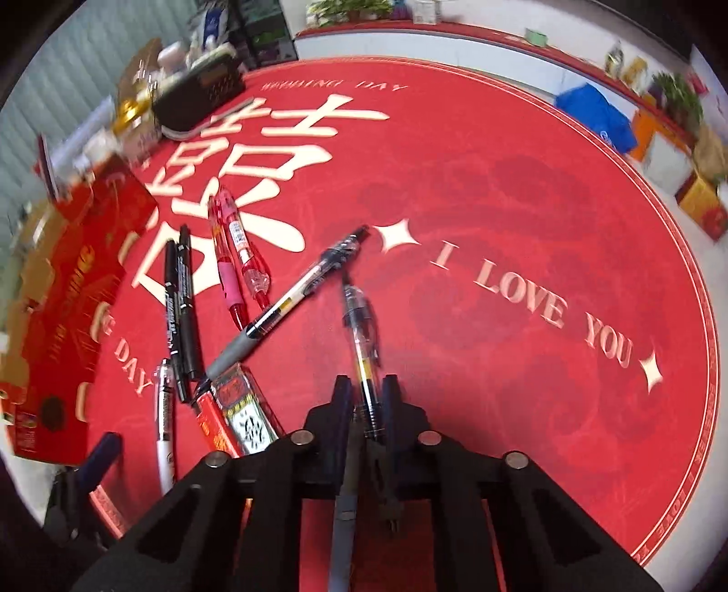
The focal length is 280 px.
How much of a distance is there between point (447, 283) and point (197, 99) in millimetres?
454

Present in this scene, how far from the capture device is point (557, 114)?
21.1 cm

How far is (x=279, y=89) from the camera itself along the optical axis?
303 millimetres

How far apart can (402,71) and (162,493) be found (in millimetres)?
512

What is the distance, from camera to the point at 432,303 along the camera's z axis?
0.14 meters

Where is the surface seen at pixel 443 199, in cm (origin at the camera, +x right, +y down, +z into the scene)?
(5.1, -7.4, 17.1)

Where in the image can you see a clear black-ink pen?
(360,337)

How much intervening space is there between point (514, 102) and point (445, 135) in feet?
0.46

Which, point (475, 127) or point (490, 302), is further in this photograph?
point (475, 127)

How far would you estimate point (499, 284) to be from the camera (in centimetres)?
14.4

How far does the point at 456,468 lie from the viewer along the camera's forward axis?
62 millimetres

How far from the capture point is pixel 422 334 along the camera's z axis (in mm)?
140

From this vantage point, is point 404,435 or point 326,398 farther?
point 326,398

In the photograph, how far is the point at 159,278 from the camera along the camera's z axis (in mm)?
186

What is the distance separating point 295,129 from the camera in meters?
0.24

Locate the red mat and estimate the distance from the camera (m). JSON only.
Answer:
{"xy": [500, 191], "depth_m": 0.169}

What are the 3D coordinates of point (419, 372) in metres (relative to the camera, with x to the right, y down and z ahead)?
(0.025, 0.030, 0.132)

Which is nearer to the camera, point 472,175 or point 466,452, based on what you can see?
point 466,452

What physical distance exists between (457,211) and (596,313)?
0.11 metres
